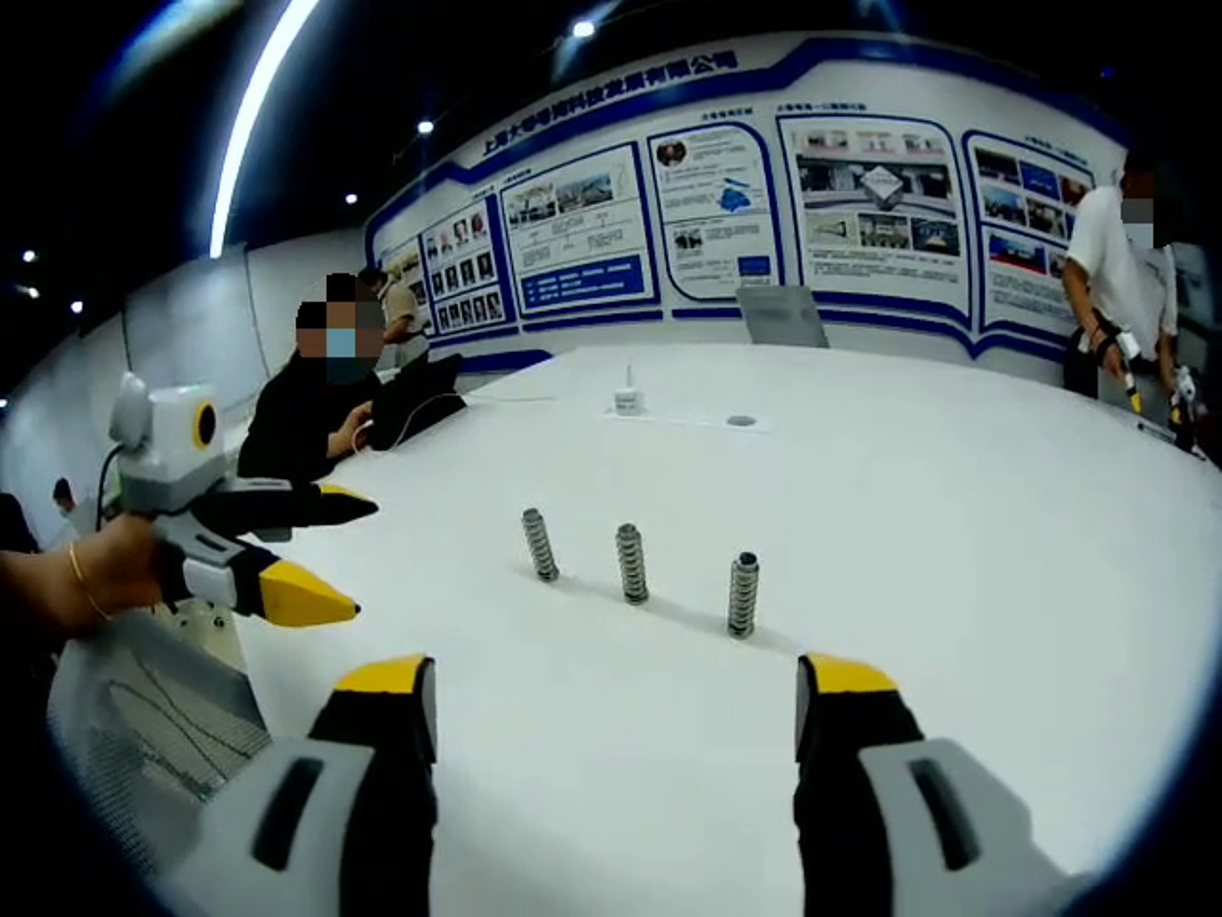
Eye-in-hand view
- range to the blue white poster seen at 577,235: 230.1 centimetres
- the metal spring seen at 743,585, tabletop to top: 5.5 centimetres
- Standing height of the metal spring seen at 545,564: 5.3 centimetres
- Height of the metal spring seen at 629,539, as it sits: 5.5 centimetres
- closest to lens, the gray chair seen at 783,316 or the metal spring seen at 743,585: the metal spring
